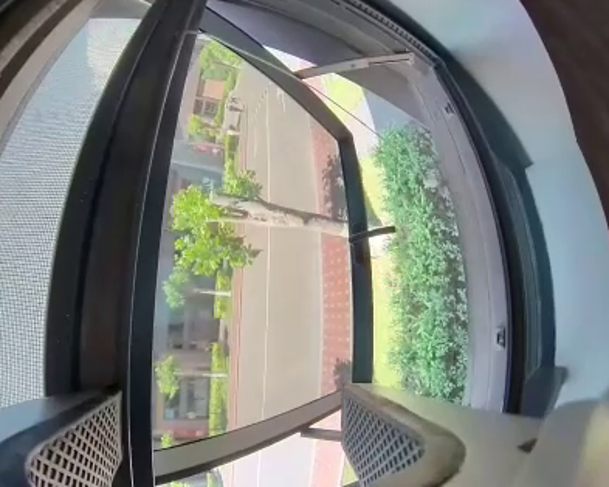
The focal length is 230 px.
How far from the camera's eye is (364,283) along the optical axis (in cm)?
63.9

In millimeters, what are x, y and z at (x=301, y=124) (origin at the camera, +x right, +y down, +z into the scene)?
(3, -326, 634)

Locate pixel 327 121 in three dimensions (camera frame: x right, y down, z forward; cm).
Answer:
(8.5, -38.0, 72.7)

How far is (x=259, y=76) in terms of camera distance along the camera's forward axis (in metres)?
0.526

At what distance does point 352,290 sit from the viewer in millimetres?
632

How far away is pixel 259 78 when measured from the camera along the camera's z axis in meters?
0.524

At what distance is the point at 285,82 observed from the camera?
0.579 metres

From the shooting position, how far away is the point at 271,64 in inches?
20.59

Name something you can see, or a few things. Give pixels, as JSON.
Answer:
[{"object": "bar", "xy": [147, 267]}]

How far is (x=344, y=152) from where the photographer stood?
0.779m

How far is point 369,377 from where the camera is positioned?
21.93 inches
